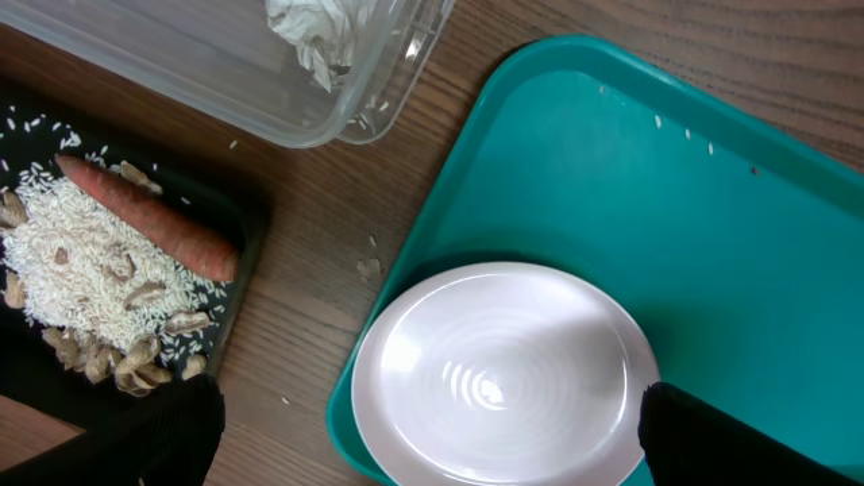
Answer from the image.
- which is deeper the black tray @ (x=56, y=390) or the carrot @ (x=186, y=240)
= black tray
- Looking at the carrot @ (x=186, y=240), how wide is it? I need it in inches. Just the number.
= 0.8
- How far into the scene is the large white plate @ (x=505, y=369), counting from the camera? I need it in inches. Just the number.
= 11.2
